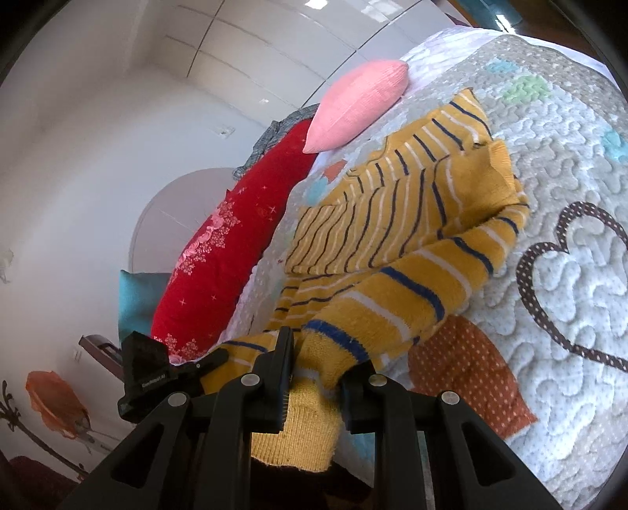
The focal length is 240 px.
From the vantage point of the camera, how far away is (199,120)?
1779mm

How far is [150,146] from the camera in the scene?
144.8 cm

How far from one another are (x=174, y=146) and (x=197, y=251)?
1.529m

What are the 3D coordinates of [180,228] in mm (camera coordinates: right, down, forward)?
(-876, -285, 1452)

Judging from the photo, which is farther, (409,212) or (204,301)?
(204,301)

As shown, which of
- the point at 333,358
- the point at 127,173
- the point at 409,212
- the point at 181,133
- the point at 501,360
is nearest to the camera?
the point at 333,358

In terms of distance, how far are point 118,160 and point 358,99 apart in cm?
179.9

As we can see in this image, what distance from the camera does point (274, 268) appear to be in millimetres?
571

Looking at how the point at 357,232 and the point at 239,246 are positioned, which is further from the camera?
the point at 239,246

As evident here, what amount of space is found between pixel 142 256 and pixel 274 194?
3.444ft

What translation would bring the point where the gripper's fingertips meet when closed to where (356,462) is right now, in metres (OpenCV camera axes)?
(0.040, 0.134, 0.032)

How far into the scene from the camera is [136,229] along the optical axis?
4.109ft

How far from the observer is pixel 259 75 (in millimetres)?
1701

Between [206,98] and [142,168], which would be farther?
[206,98]

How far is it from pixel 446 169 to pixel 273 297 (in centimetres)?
38.8

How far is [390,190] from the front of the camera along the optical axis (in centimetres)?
27.9

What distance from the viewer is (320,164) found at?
86.3cm

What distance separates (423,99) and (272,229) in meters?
0.577

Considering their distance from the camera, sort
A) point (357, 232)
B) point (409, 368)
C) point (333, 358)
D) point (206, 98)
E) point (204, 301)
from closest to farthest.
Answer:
point (333, 358), point (409, 368), point (357, 232), point (204, 301), point (206, 98)

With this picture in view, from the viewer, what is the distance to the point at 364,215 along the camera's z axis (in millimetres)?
307

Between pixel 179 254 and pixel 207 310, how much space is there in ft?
3.079

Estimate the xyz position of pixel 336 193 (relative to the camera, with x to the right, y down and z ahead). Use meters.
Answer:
(0.056, -0.160, 0.479)

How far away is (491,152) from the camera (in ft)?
0.426

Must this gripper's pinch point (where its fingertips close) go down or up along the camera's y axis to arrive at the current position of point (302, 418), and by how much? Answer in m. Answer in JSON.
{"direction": "down", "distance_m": 0.028}

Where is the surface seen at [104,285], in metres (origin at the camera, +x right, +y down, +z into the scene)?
(-1.251, 0.093, 1.080)

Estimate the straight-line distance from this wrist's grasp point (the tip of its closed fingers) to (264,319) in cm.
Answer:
33.7

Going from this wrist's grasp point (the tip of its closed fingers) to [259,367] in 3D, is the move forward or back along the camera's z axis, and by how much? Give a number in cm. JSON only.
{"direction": "back", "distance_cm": 4.1}
